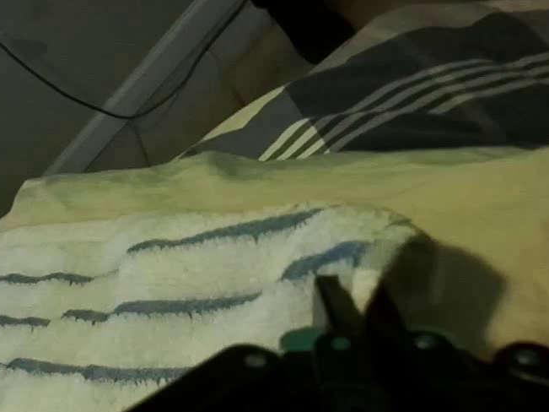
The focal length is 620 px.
* **depth of the point at (407, 320):** 19 centimetres
* **depth of the point at (57, 152):** 180 centimetres
* **depth of the point at (20, 56):** 158 centimetres
* **depth of the point at (492, 349):** 19 centimetres
* **depth of the point at (19, 349):** 28 centimetres
* **depth of the point at (414, 207):** 23 centimetres
* **measured depth of the point at (23, 130):** 171 centimetres
